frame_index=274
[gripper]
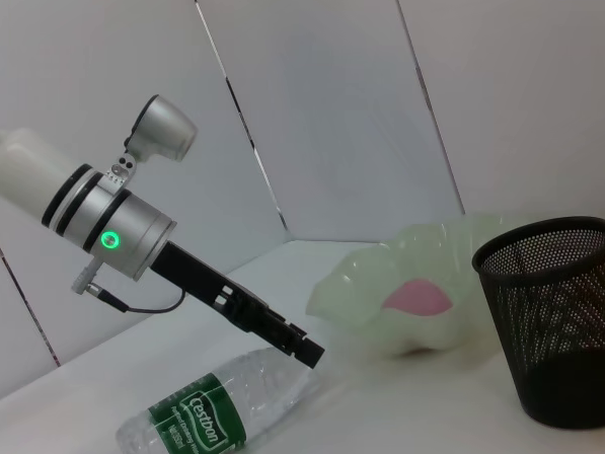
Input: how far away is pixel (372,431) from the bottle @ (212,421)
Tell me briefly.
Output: My estimate is 11.8 cm.
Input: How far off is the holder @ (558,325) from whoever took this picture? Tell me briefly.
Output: 34.9 cm, roughly.
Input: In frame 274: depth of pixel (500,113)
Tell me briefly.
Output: I'd say 59.4 cm.
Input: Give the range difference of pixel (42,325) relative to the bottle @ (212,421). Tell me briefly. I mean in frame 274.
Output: 39.4 cm.
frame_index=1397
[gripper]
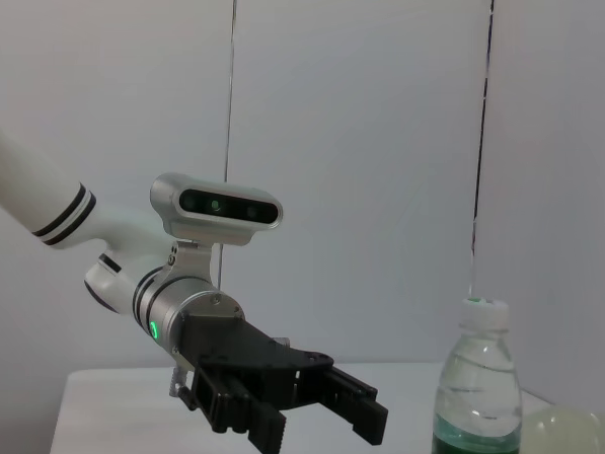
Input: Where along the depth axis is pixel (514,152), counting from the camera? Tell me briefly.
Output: 88.8 cm from the camera.
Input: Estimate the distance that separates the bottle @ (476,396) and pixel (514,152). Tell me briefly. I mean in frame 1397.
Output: Best guess: 55.6 cm.
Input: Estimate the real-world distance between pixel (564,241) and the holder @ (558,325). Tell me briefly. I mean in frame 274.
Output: It's about 7.1 cm.
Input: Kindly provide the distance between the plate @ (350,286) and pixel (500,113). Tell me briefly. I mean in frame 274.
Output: They're about 22.2 cm apart.
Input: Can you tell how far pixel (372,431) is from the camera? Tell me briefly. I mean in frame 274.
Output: Close to 43.8 cm.
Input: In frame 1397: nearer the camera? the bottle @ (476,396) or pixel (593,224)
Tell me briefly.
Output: The bottle @ (476,396), it seems.
